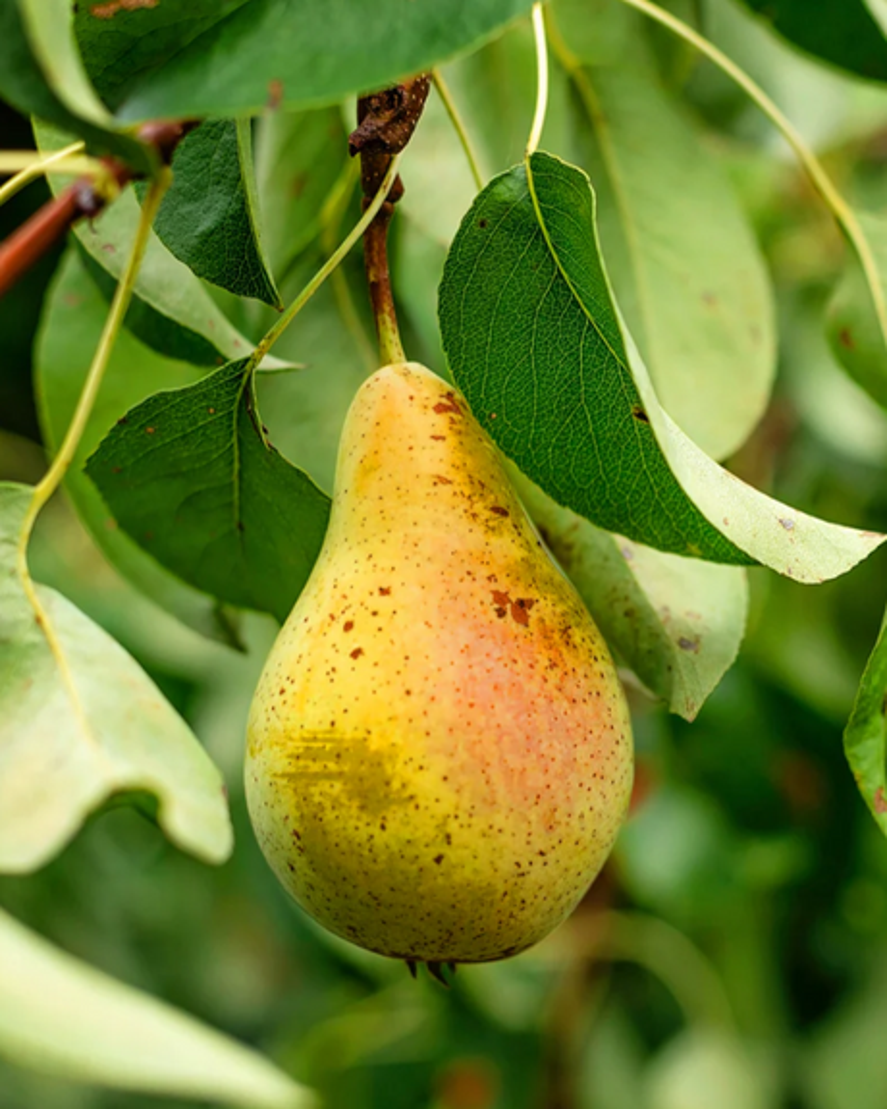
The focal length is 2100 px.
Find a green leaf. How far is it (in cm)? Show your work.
Pixel: (112, 402)
Opposite edges: (62, 263), (201, 633)
Apparent span = √((201 - 62)² + (633 - 263)²) = 395 px
Physical span ≈ 8.3 cm
Depth = focal length × physical span / apparent span = 2100 × 8.3 / 395 = 44.1 cm
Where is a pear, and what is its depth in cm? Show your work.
Pixel: (438, 704)
Opposite edges: (409, 363), (450, 959)
Apparent span = √((450 - 409)² + (959 - 363)²) = 597 px
Physical span ≈ 8.9 cm
Depth = focal length × physical span / apparent span = 2100 × 8.9 / 597 = 31.3 cm
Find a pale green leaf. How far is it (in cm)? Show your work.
Pixel: (650, 604)
Opposite edges: (517, 486), (725, 670)
Apparent span = √((725 - 517)² + (670 - 486)²) = 278 px
Physical span ≈ 4.6 cm
Depth = focal length × physical span / apparent span = 2100 × 4.6 / 278 = 34.7 cm
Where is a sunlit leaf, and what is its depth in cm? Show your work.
Pixel: (215, 492)
Opposite edges: (137, 405), (299, 591)
Apparent span = √((299 - 137)² + (591 - 405)²) = 247 px
Physical span ≈ 4.2 cm
Depth = focal length × physical span / apparent span = 2100 × 4.2 / 247 = 35.7 cm
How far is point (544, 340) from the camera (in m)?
0.329
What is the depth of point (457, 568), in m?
0.322
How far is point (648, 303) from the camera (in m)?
0.440
